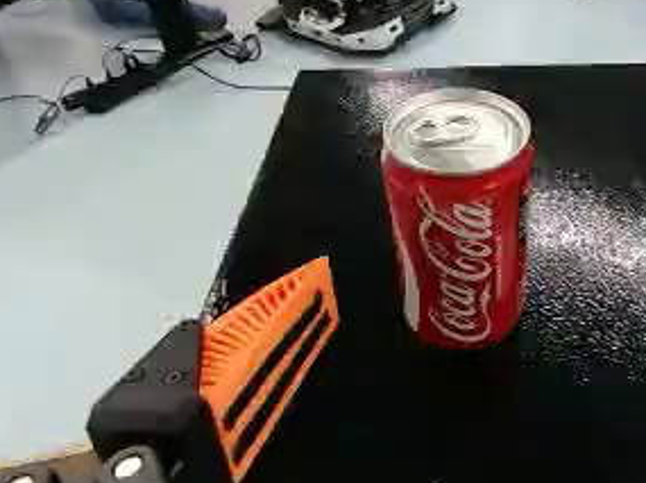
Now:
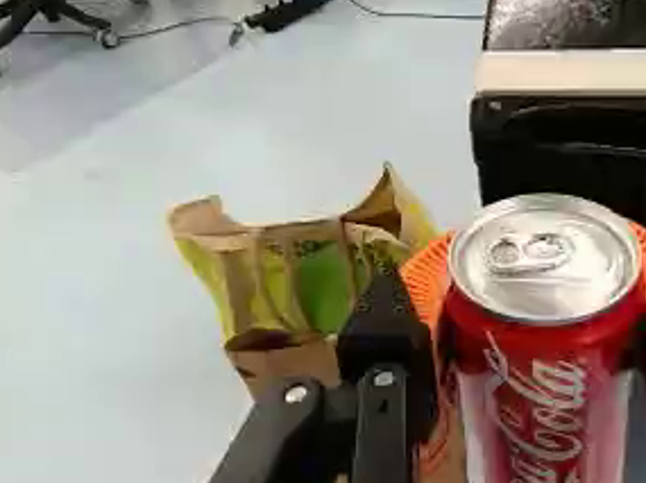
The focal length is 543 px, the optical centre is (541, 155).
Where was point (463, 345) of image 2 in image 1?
moved
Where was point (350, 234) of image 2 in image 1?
hidden
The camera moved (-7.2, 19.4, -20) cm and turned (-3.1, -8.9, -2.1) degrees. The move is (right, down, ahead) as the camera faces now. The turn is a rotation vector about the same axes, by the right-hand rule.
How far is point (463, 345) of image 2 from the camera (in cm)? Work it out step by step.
Match in image 1: it moved, so can't triangulate
Depth by eye: about 15.6 cm
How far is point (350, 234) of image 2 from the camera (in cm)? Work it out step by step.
Match in image 1: hidden, so can't triangulate
Depth by eye: about 95.1 cm
